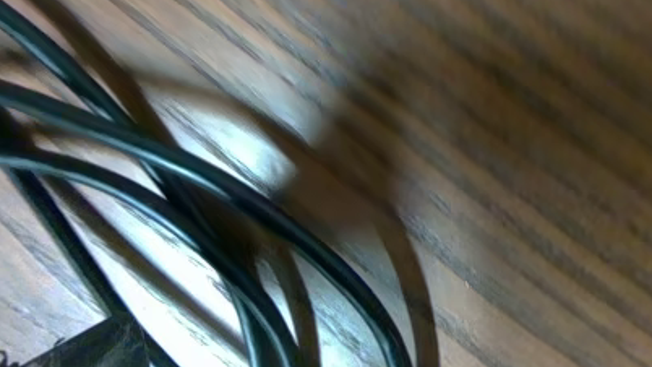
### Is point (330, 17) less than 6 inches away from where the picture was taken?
Yes

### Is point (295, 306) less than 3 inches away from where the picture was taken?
No

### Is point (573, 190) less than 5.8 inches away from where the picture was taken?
Yes

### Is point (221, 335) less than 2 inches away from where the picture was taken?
No

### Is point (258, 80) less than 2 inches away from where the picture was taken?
No

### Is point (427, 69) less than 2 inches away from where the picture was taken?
No

